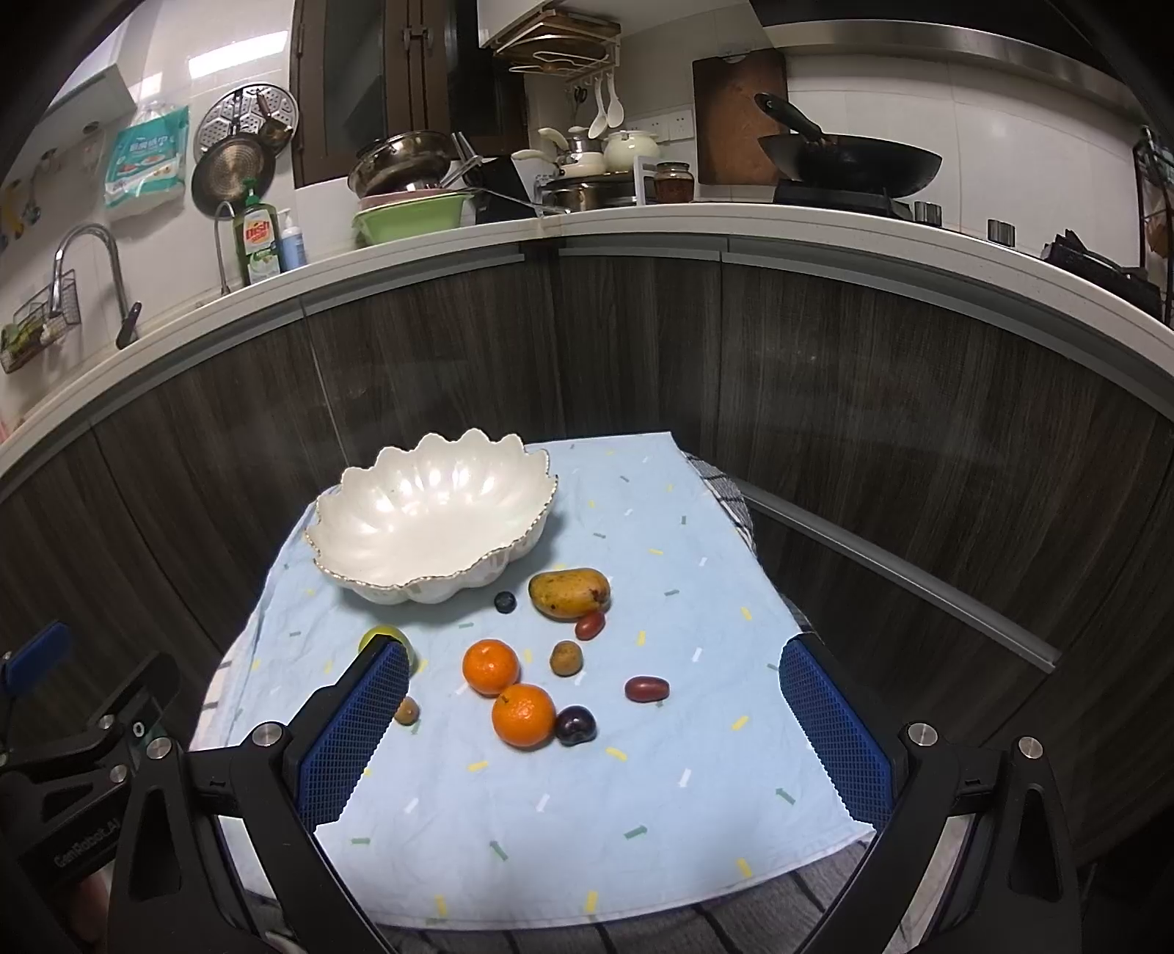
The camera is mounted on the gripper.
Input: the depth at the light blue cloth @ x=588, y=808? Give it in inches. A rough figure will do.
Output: Approximately 10 in.
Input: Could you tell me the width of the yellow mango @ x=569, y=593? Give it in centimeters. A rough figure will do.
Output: I'd estimate 5 cm.
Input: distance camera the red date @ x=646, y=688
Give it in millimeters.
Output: About 313 mm.
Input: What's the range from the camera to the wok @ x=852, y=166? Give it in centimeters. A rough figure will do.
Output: It's roughly 42 cm from the lens.
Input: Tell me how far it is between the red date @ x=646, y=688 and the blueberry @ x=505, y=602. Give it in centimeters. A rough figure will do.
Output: Looks like 16 cm.
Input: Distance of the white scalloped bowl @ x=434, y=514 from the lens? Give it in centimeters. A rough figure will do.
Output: Looks like 53 cm.
